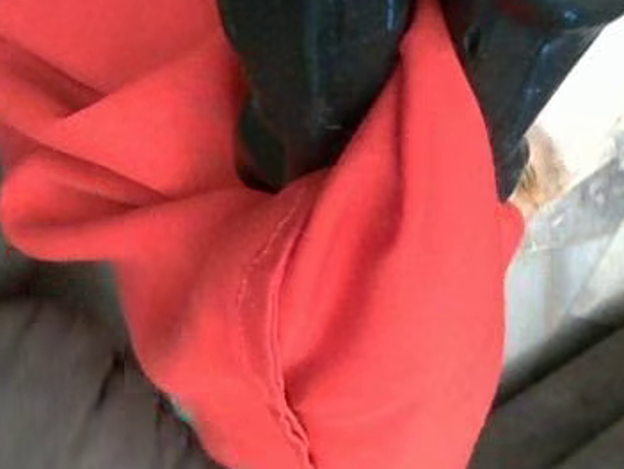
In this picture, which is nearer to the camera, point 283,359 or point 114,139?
point 283,359

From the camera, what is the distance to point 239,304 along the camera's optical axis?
7.9cm

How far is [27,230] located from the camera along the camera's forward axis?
0.14m

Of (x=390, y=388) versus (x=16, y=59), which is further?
(x=16, y=59)

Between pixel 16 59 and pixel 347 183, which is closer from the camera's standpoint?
pixel 347 183

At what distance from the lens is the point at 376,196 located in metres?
0.06

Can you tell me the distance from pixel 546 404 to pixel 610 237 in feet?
0.94

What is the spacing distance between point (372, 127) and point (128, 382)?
8.93 inches

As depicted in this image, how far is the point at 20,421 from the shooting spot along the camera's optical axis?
234mm

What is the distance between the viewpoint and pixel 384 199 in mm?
64

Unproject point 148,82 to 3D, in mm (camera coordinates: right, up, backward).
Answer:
(-24, 22, -106)

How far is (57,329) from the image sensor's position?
27.1cm

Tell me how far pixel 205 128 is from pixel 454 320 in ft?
0.18

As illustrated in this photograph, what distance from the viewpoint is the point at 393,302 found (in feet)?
0.21

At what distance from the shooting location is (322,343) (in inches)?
2.86

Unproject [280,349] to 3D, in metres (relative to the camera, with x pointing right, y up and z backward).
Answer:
(-0.003, -0.012, -0.075)

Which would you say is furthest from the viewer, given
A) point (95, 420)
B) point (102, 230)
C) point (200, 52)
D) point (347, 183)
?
point (95, 420)

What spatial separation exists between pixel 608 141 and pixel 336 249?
1.01m

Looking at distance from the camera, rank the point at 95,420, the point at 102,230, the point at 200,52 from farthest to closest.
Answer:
the point at 95,420 > the point at 102,230 > the point at 200,52

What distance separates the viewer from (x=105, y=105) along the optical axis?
110 millimetres

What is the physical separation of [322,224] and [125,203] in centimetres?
6.8

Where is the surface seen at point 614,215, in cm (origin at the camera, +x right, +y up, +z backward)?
(46.0, 2.8, -104.5)
